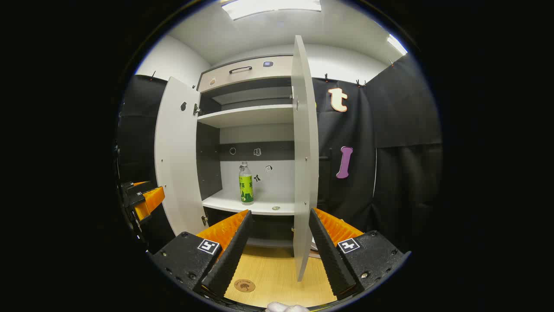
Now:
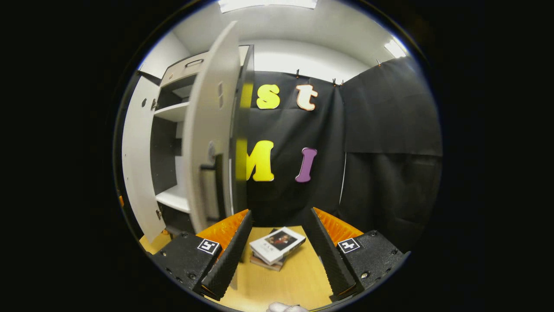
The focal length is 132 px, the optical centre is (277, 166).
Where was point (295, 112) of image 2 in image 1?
[331, 114]
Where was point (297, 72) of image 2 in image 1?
[326, 76]
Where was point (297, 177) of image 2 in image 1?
[337, 174]
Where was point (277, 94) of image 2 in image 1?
[313, 99]
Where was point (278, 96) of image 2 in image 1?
[314, 101]
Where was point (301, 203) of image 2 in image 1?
[341, 199]
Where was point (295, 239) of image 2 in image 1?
hidden
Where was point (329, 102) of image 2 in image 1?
[357, 103]
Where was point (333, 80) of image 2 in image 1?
[357, 81]
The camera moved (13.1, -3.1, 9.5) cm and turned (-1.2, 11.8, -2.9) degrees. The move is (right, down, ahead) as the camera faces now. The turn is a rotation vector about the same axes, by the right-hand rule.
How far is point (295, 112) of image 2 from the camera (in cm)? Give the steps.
Match in image 1: (331, 114)
Lens distortion: too large to triangulate
Depth by eye: about 89.4 cm
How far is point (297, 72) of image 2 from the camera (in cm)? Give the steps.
Match in image 1: (326, 76)
Lens distortion: too large to triangulate
Depth by eye: about 85.5 cm
